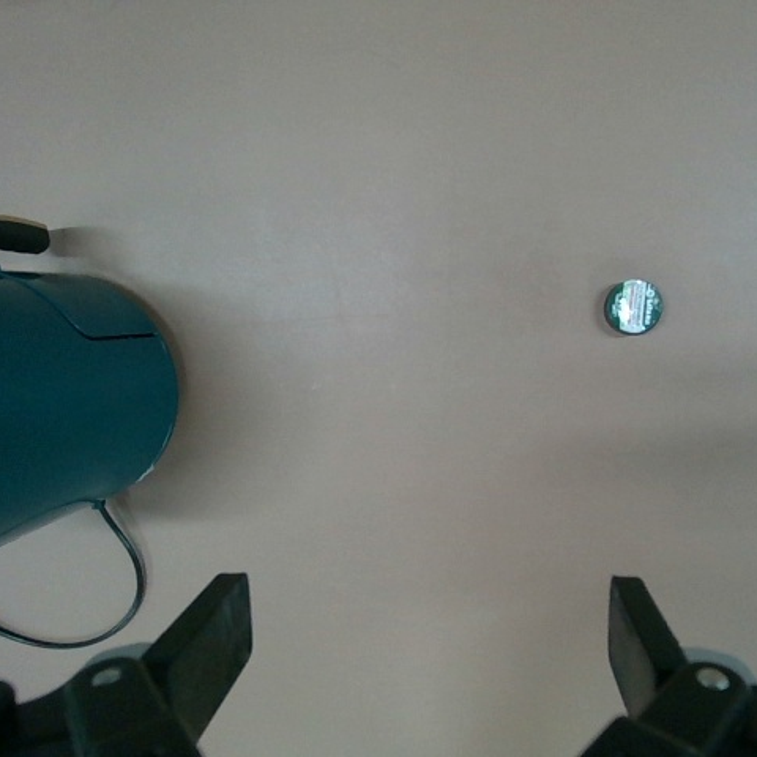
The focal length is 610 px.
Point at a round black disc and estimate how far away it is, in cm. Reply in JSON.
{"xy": [634, 308], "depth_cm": 57.9}
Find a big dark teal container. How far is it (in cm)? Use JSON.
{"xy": [54, 410], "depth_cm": 44.1}
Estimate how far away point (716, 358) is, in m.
0.597
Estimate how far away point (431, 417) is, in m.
0.618
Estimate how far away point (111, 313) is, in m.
0.553
